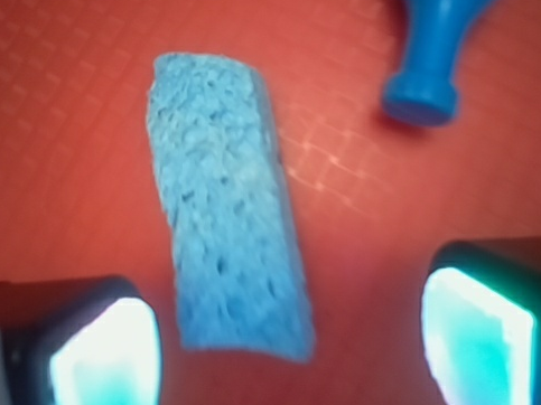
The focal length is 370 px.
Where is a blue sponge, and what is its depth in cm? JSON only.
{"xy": [231, 213], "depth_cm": 7.9}
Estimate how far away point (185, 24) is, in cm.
10.6
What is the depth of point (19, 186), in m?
0.101
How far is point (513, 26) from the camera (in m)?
0.104
